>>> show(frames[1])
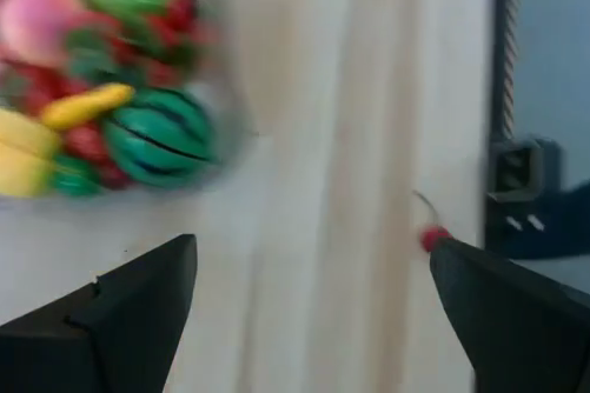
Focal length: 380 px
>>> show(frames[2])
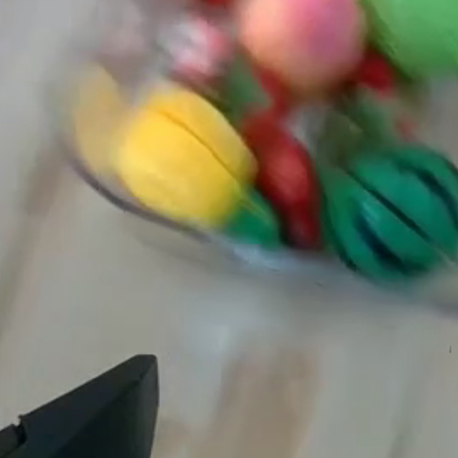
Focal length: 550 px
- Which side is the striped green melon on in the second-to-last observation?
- left
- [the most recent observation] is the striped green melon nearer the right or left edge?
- right
